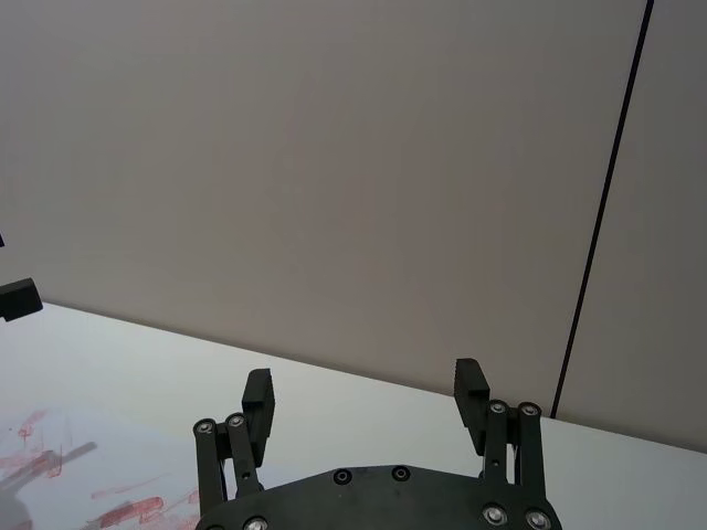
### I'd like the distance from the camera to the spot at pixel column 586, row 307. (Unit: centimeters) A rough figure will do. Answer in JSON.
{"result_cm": 42}

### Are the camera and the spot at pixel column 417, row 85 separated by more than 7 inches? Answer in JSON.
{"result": true}

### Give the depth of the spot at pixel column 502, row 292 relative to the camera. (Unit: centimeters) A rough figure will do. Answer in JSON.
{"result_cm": 44}

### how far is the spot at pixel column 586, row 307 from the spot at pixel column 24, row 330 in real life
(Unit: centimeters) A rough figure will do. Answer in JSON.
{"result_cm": 65}

